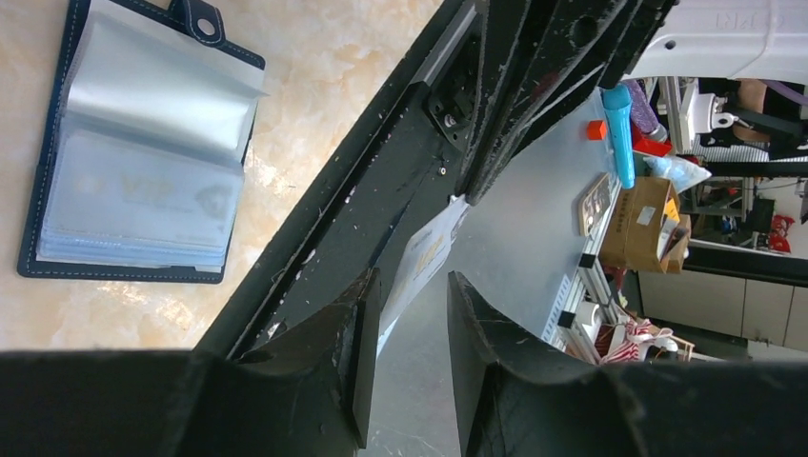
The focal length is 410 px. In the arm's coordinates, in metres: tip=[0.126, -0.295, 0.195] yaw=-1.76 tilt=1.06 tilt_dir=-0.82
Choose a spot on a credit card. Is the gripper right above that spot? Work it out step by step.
Credit card: at (426, 252)
Spot straight below the gripper: (216, 241)
Gap right in the image ≈ 0.024 m
Gap up in the image ≈ 0.007 m, after correcting for the viewing angle (in raw pixels, the point is below the landing spot)
Image right, in the arm's axes = (cos(yaw), sin(yaw)) = (cos(-1.76), sin(-1.76)) = (-0.188, -0.982)
Image up, in the arm's axes = (-sin(yaw), cos(yaw)) = (0.982, -0.188)
Move = gap right · image right + gap up · image up = 0.024 · (-0.188, -0.982) + 0.007 · (0.982, -0.188) = (0.002, -0.025) m
New position = tip + move = (0.126, -0.295) + (0.002, -0.025) = (0.128, -0.320) m
Length of the move = √(0.002² + (-0.025)²) = 0.025 m
Lined up (within 0.02 m)? 0.025 ≥ 0.02, so no
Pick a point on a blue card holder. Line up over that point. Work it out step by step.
Blue card holder: at (133, 171)
Spot straight below the gripper: (216, 241)
Gap right in the image ≈ -0.046 m
Gap up in the image ≈ 0.043 m
Image right, in the arm's axes = (cos(yaw), sin(yaw)) = (cos(-1.76), sin(-1.76)) = (-0.188, -0.982)
Image up, in the arm's axes = (-sin(yaw), cos(yaw)) = (0.982, -0.188)
Move = gap right · image right + gap up · image up = -0.046 · (-0.188, -0.982) + 0.043 · (0.982, -0.188) = (0.051, 0.037) m
New position = tip + move = (0.126, -0.295) + (0.051, 0.037) = (0.177, -0.258) m
Length of the move = √(0.051² + 0.037²) = 0.063 m
Lined up to begin with (within 0.02 m)? 0.063 ≥ 0.02, so no
